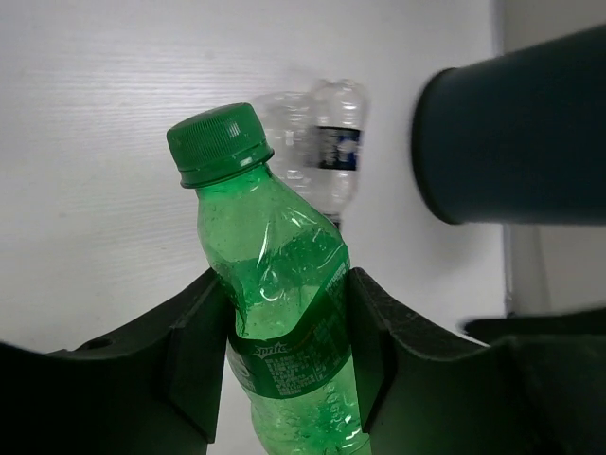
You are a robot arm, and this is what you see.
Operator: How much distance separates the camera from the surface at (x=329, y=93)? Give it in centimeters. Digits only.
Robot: 35.2
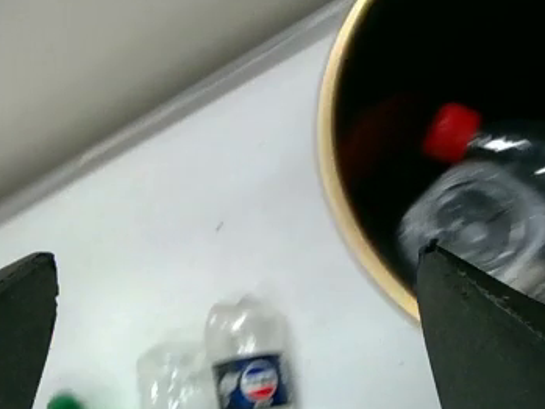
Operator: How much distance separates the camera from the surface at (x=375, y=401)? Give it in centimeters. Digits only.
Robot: 46.7
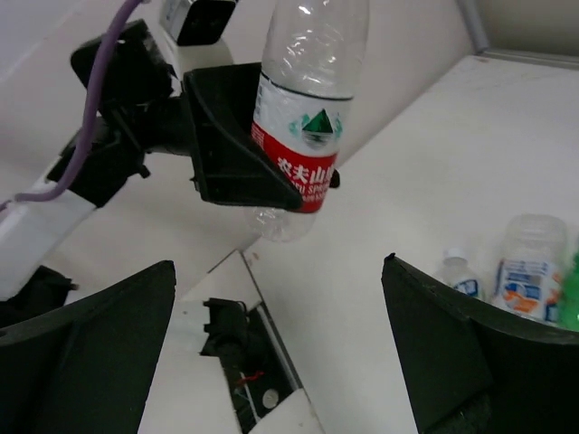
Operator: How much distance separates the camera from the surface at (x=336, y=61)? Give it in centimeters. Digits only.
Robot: 21.1
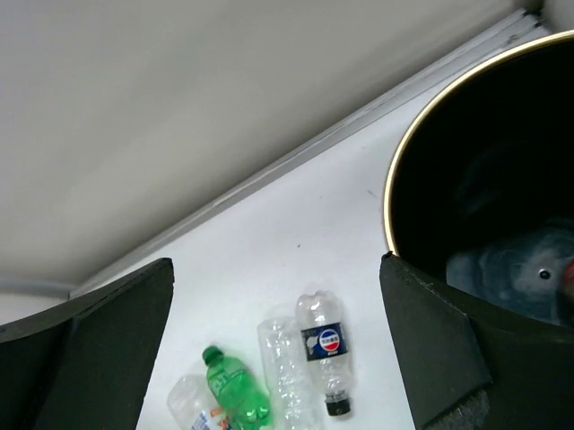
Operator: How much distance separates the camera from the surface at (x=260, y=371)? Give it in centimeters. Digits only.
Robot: 55.2
